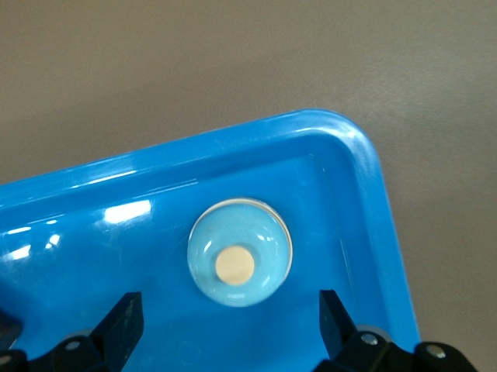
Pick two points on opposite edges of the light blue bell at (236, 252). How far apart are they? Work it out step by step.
True span ≈ 5.9 cm
Edge pixels: (187, 252), (291, 252)
Apparent span = 291 − 187 = 104 px
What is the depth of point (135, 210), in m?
0.197
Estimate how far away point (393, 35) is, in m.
0.188
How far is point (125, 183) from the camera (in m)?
0.174
